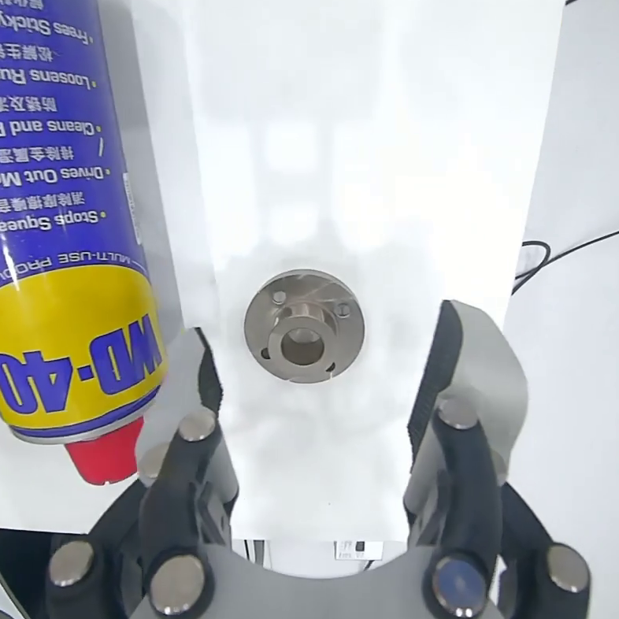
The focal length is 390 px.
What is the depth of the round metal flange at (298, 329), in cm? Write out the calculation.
Real size: about 5.5 cm
Endpoints: (252, 353), (356, 301)
Size in the image = sqrt((356 - 252)^2 + (353 - 301)^2) = 116 px
Distance = focal length * real size / size in the image = 390 * 5.5 / 116 = 18.5 cm
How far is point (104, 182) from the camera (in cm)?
12.6
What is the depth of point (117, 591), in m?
0.064
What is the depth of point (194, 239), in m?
0.172
